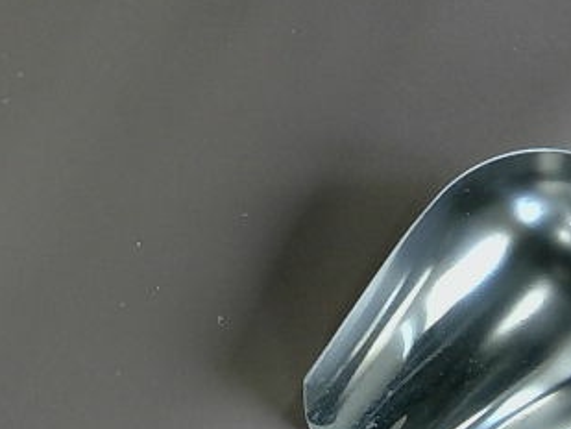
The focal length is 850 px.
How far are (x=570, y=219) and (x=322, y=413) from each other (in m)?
0.117

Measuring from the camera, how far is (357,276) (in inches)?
13.30

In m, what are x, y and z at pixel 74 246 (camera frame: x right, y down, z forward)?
(-0.082, 0.013, 0.335)

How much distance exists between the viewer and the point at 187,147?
0.343 m

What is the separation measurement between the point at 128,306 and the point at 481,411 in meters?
0.141

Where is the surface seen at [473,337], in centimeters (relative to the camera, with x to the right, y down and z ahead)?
(7.1, 4.6, 31.9)

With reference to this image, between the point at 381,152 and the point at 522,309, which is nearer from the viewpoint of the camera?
the point at 522,309

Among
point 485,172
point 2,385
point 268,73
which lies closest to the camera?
point 485,172

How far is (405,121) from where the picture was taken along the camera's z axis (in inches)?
13.72

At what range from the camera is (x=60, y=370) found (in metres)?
0.327

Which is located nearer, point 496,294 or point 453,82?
point 496,294

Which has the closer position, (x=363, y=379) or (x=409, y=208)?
(x=363, y=379)

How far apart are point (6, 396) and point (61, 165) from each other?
92 mm

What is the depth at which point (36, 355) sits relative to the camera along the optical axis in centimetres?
32.8

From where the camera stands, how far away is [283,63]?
350mm

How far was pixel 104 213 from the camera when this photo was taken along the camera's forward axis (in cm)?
33.8

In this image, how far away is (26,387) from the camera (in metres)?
0.326

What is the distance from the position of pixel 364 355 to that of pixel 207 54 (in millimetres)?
136

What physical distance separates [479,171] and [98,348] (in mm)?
158

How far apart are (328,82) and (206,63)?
0.050m

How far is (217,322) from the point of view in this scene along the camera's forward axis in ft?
1.091

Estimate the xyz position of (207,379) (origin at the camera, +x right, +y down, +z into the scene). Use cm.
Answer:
(-3.0, 6.4, 32.9)

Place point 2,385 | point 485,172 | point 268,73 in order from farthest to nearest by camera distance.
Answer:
point 268,73 > point 2,385 > point 485,172
